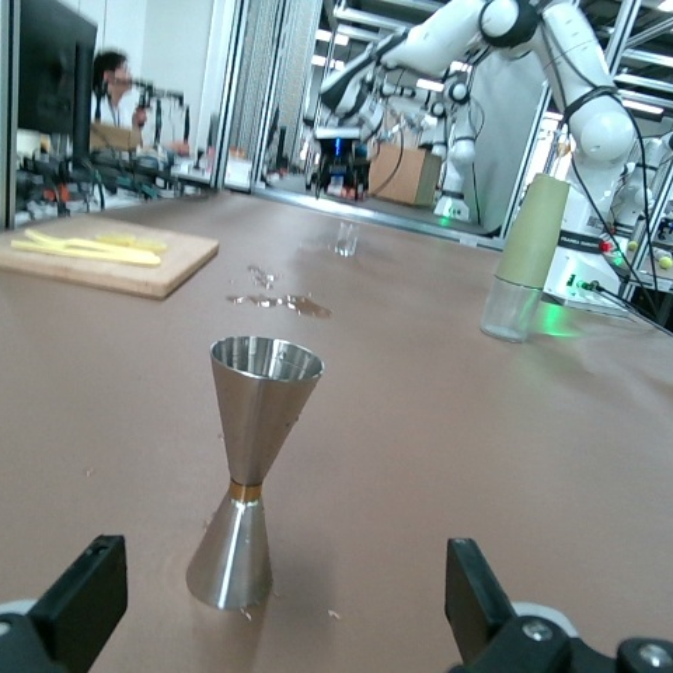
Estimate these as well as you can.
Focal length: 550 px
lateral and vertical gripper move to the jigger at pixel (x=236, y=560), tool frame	2.9 centimetres to the left and 4.3 centimetres down.
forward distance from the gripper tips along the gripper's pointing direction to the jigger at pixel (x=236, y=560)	7.7 centimetres.
